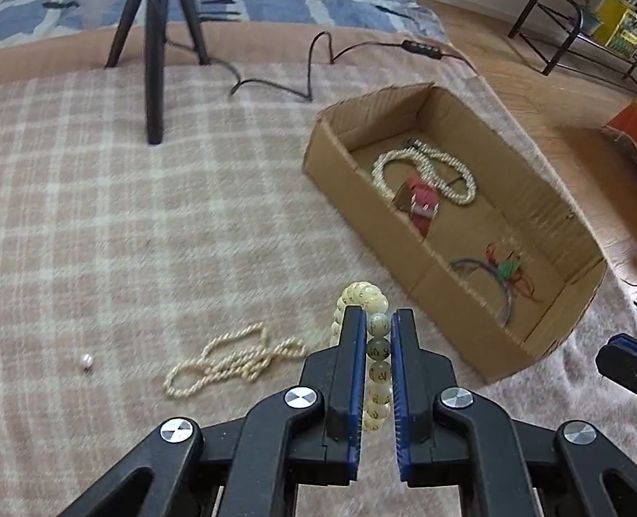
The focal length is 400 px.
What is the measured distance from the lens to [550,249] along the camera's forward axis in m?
0.357

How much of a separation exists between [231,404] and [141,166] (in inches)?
8.16

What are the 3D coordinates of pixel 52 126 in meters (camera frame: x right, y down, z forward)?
(-0.260, -0.115, 0.305)

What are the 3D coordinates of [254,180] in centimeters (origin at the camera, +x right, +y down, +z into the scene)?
(-5.6, -6.6, 33.7)

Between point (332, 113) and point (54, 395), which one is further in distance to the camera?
point (332, 113)

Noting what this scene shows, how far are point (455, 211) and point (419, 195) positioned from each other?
0.101 metres

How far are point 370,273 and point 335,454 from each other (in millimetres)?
252

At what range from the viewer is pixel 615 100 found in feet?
5.624

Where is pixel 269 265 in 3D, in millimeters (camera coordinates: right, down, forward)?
(-37, 6, 299)

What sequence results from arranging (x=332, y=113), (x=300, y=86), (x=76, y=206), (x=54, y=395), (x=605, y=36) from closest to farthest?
(x=54, y=395), (x=76, y=206), (x=332, y=113), (x=300, y=86), (x=605, y=36)

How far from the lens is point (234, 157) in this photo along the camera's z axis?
13.53 inches

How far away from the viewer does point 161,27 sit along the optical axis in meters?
0.281

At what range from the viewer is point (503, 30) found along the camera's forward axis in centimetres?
165.9

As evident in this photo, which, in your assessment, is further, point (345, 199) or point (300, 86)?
point (300, 86)

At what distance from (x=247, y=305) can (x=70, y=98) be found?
0.283 m

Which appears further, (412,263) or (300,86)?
(300,86)

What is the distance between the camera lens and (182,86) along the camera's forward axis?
1.226ft

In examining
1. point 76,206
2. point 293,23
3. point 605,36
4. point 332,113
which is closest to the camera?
point 76,206

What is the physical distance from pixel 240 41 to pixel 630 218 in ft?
4.488

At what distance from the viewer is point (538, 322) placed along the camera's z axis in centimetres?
32.1

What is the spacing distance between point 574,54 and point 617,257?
165.5cm

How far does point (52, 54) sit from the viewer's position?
0.349 m

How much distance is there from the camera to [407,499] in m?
0.231
